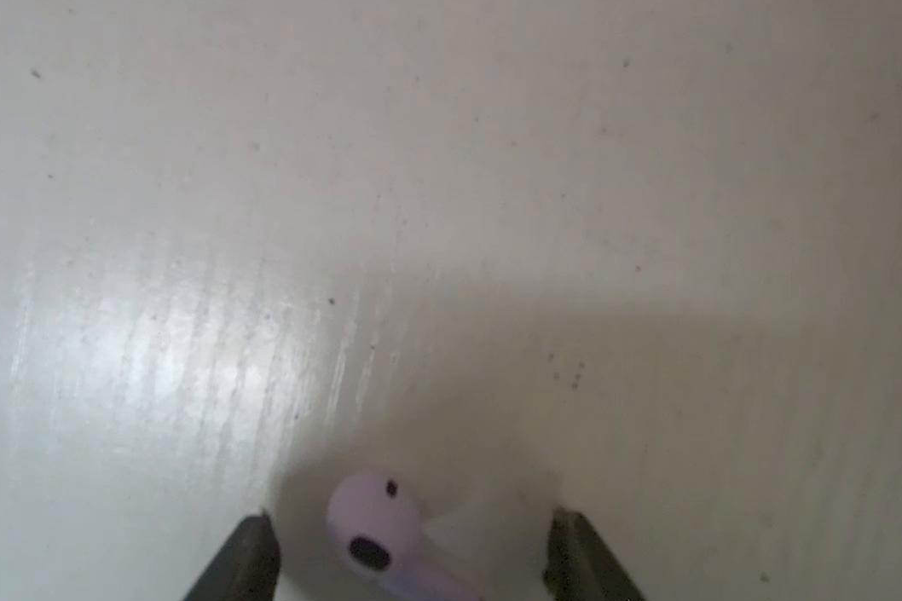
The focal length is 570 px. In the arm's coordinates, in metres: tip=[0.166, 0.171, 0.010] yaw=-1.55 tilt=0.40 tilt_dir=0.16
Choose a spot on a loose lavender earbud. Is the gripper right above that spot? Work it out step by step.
Loose lavender earbud: pixel (383, 536)
Spot straight below the gripper: (403, 548)
Error right in the picture ~ -0.003 m
Error up in the picture ~ 0.002 m
Picture right, in the arm's axes = (cos(yaw), sin(yaw)) = (cos(-1.55), sin(-1.55)) = (0.021, -1.000)
Picture up, in the arm's axes = (-sin(yaw), cos(yaw)) = (1.000, 0.021)
Move = error right * picture right + error up * picture up = -0.003 * (0.021, -1.000) + 0.002 * (1.000, 0.021) = (0.002, 0.003) m
New position = tip + move = (0.166, 0.171) + (0.002, 0.003) = (0.168, 0.174) m
Distance to move = sqrt(0.002**2 + 0.003**2) = 0.004 m
Lined up (within 0.02 m)? 0.004 < 0.02, so yes
